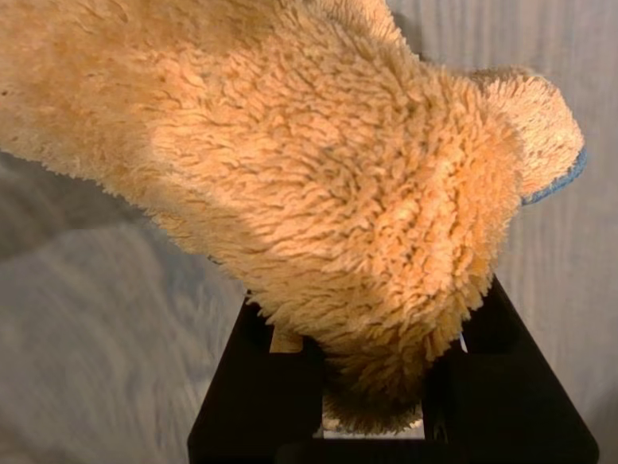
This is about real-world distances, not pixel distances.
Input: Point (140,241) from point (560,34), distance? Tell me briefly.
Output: The distance from point (140,241) to point (560,34) is 0.197 m.
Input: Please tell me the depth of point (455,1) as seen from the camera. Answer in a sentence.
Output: From where the picture was taken, point (455,1) is about 0.190 m away.
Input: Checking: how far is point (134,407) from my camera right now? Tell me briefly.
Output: Point (134,407) appears at a camera distance of 0.266 m.
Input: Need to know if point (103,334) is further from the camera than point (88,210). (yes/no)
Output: Yes
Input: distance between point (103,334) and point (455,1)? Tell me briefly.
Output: As the crow flies, point (103,334) to point (455,1) is 0.205 m.
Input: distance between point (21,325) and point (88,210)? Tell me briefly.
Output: The 3D distance between point (21,325) and point (88,210) comes to 0.065 m.
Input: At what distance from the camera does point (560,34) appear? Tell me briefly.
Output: The camera sees point (560,34) at a depth of 0.210 m.
